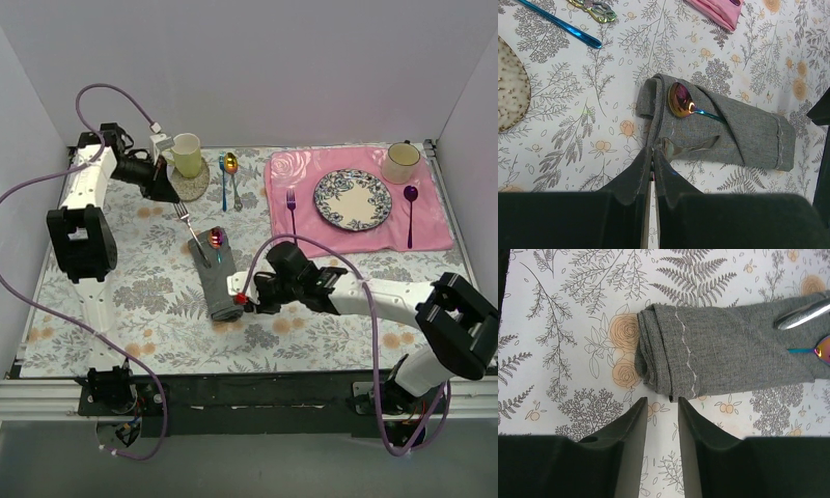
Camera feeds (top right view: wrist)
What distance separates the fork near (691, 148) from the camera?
29.2 cm

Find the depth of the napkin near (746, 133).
33.0 cm

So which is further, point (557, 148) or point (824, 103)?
point (824, 103)

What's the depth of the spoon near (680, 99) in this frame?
27.0 cm

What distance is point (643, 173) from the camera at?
9.9 cm

